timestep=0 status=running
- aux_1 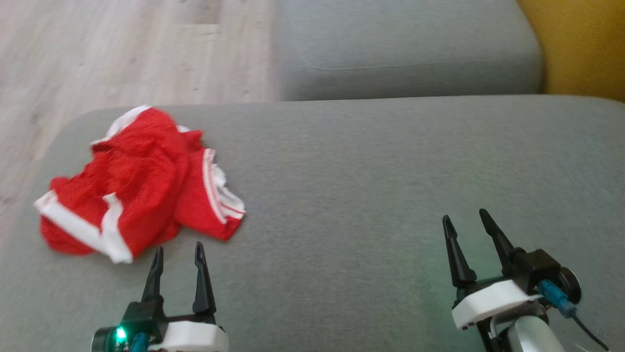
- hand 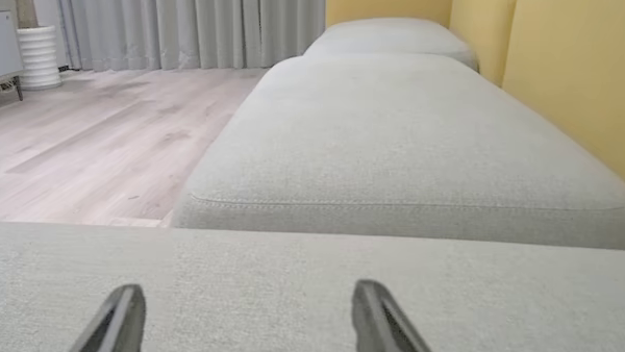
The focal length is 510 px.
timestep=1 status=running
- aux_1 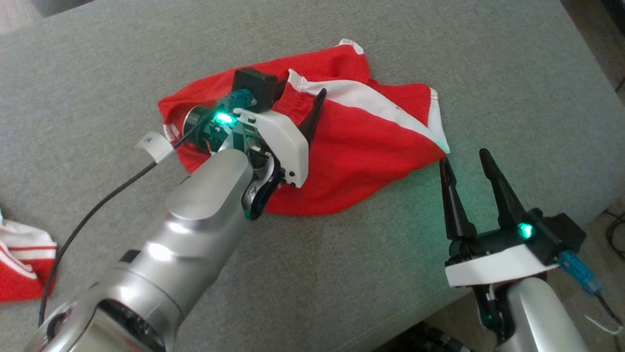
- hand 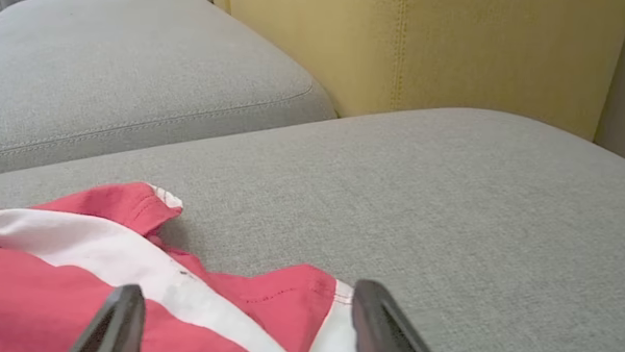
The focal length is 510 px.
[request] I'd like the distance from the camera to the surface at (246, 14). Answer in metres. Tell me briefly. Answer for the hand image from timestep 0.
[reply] Approximately 3.66m.
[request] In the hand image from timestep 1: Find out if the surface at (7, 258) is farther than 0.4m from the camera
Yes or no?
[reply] no
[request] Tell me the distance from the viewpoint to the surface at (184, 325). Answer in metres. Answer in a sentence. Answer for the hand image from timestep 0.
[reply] The surface at (184, 325) sits about 0.28m away.
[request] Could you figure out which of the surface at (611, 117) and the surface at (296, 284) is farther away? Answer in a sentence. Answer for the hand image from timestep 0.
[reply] The surface at (611, 117) is further away.
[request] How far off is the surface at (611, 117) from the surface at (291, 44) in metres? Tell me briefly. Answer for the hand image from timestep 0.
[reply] Roughly 3.05m.
